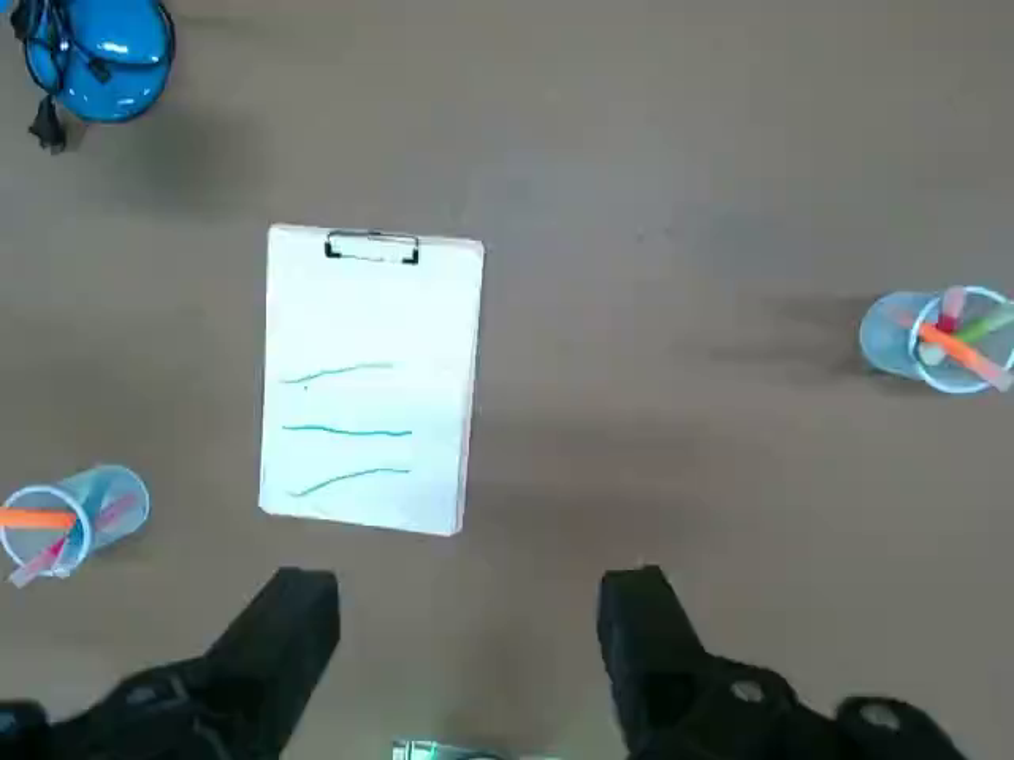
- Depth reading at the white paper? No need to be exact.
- 63 cm
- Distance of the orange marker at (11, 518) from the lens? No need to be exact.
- 56 cm
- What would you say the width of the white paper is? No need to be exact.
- 22 cm
